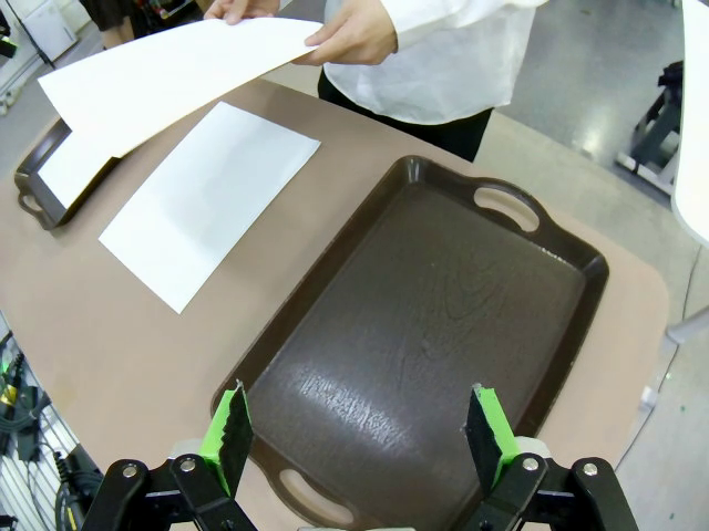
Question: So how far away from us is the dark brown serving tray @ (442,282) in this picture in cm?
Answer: 43.0 cm

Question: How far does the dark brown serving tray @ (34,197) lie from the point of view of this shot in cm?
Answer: 57.7 cm

